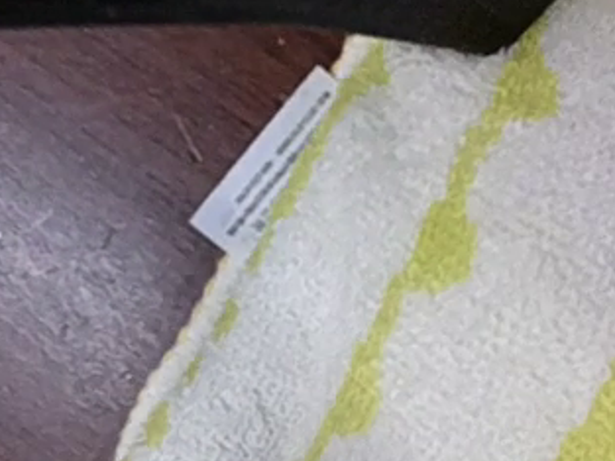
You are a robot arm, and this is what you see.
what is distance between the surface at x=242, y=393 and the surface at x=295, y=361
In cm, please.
1.0cm
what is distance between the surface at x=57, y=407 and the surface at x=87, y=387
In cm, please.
0.8cm
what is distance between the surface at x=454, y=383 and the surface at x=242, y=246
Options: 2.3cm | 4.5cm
4.5cm
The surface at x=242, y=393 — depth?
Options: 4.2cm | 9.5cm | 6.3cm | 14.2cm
9.5cm
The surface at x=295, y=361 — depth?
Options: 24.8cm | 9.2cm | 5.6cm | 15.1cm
9.2cm
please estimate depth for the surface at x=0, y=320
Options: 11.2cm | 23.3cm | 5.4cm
11.2cm
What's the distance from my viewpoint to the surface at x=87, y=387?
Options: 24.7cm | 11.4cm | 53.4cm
11.4cm
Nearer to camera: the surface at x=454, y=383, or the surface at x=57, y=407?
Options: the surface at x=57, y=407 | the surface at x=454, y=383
the surface at x=454, y=383
